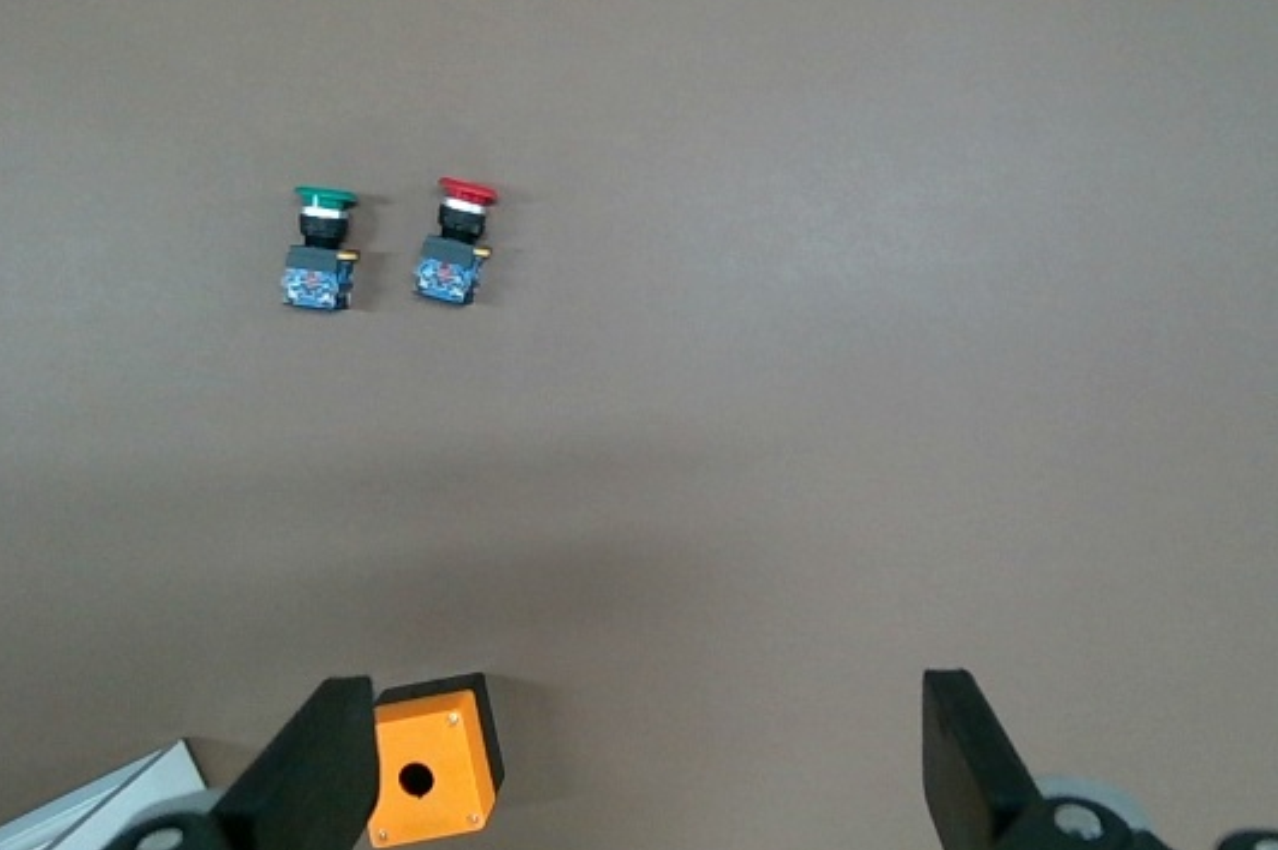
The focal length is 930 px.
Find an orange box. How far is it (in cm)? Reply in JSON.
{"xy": [431, 762], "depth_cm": 57.2}
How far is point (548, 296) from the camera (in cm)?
62.5
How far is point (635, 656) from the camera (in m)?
0.64
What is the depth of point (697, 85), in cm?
61.9
